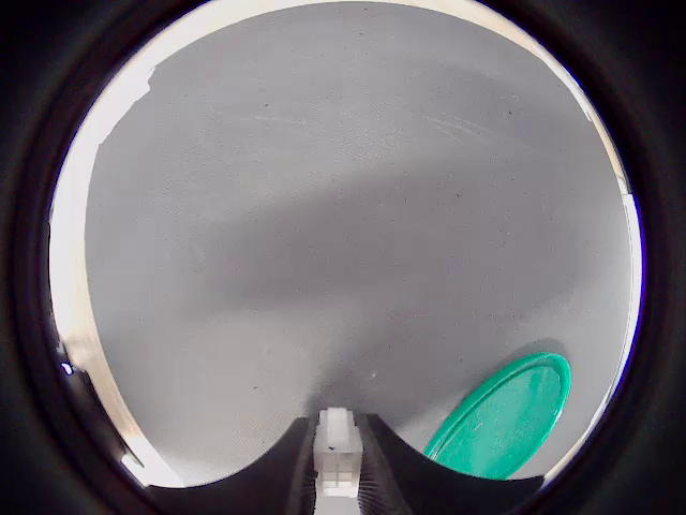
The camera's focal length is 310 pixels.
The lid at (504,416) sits 86 millimeters from the camera.
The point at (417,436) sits 86 millimeters from the camera.
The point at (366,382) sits 84 millimeters from the camera.
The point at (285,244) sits 82 millimeters from the camera.
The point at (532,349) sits 89 millimeters from the camera.
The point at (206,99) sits 79 millimeters from the camera.
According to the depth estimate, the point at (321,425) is 70 millimeters from the camera.
